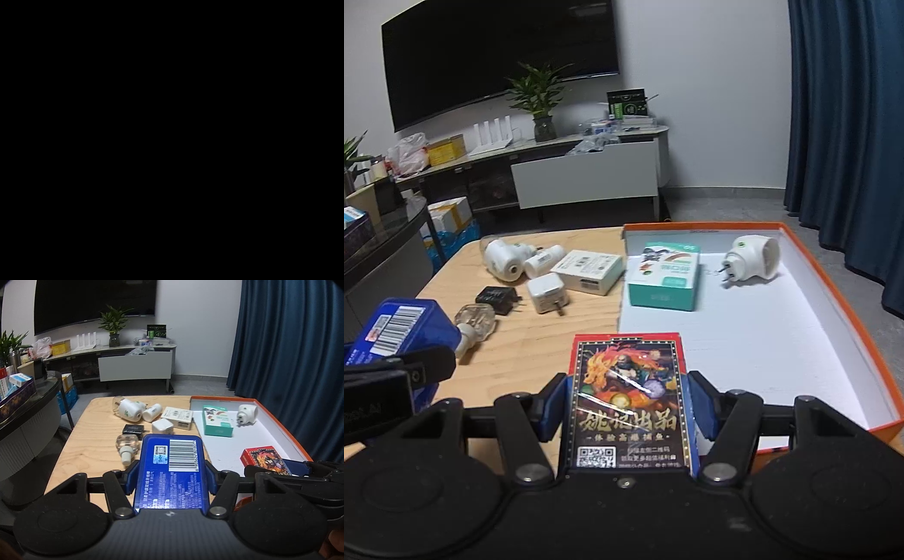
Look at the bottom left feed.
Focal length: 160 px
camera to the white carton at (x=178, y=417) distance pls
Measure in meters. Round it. Around 0.40 meters.
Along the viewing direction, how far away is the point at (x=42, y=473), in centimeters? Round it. Around 50 centimeters.
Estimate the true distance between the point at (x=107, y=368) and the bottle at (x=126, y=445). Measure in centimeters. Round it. Around 109 centimeters.
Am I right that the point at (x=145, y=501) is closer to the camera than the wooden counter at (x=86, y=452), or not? Yes.
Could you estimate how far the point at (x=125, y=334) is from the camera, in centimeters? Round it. Around 139 centimeters.
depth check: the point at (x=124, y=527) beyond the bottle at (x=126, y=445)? No.
